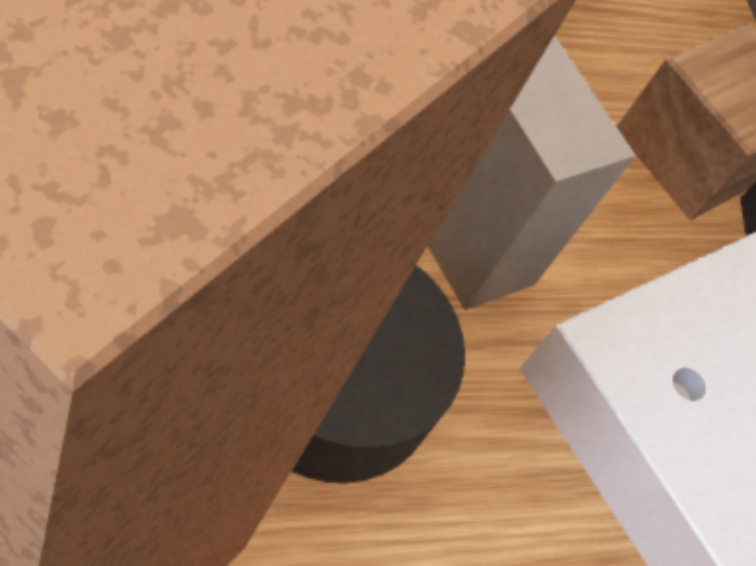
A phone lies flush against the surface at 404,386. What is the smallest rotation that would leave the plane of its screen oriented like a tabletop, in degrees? About 0 deg
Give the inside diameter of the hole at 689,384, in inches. About 0.3 inches
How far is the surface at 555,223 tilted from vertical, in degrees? About 0 deg
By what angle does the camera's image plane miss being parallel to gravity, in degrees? About 56 deg
